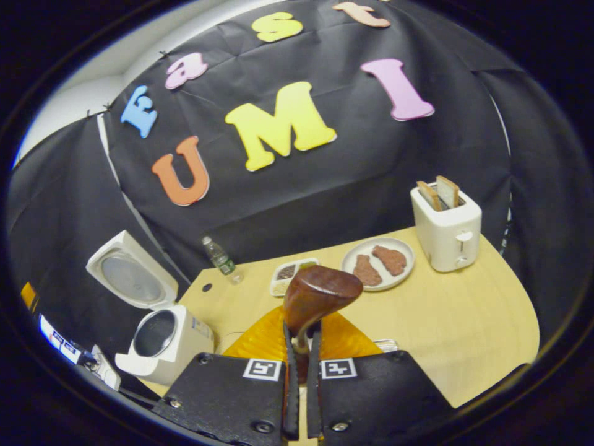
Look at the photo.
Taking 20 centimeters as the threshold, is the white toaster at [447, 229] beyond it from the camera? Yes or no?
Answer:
yes
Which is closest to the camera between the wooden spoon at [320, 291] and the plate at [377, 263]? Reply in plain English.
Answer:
The wooden spoon sits closer.
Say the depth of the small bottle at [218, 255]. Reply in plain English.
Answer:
Around 66.9 centimeters.
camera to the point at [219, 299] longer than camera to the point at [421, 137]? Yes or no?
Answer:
yes
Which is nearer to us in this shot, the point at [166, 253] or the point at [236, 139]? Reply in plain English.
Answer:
That's the point at [236, 139].
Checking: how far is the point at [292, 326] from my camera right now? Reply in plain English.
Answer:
About 10.1 centimeters.
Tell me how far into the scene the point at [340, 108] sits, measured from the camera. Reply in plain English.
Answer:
57.3 centimeters.
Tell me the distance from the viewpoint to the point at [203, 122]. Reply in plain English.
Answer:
About 69.1 centimeters.
